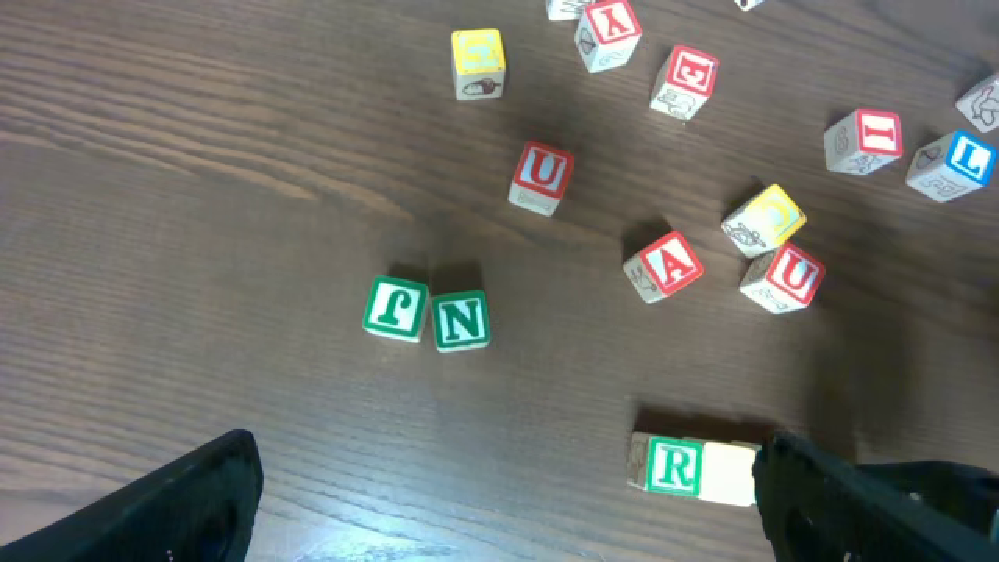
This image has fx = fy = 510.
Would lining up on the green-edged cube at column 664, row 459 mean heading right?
Yes
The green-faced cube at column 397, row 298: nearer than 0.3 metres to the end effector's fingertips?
Yes
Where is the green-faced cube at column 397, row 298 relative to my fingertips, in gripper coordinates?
Left: 0.056 metres; down: 0.056 metres; forward: 0.171 metres
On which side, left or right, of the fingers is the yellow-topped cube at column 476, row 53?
left
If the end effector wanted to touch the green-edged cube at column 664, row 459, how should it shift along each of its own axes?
Right: 0.087 metres; down: 0.131 metres; forward: 0.130 metres
